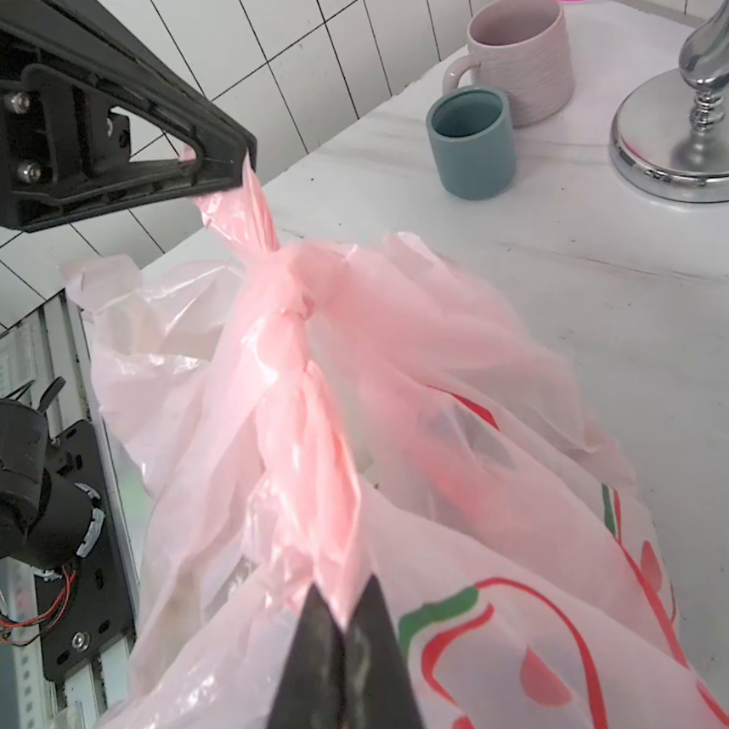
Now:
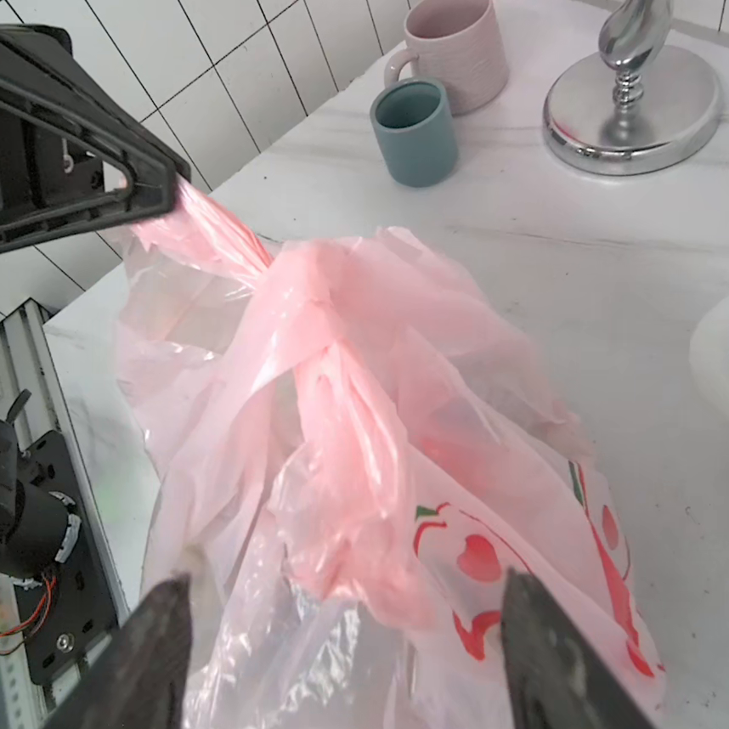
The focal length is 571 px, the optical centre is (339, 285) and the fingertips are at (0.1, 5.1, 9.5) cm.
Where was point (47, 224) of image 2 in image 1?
[107, 197]
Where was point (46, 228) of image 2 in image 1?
[106, 200]
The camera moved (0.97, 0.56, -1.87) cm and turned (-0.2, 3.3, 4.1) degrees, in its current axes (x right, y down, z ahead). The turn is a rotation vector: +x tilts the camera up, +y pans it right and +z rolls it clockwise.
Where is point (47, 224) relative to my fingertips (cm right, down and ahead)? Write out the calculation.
In image 1: (107, 197)
Lens distortion: small, but non-square pixels can throw off triangulation
Depth: about 19.5 cm
Right of the camera: about -10.0 cm
Down from the camera: about -1.9 cm
From the fingertips = (right, down, depth) - fingertips = (-10.0, -1.9, 19.5) - (0.1, 5.1, 9.5) = (-10.1, -7.0, 10.0) cm
Would closing now pinch that exact spot? no
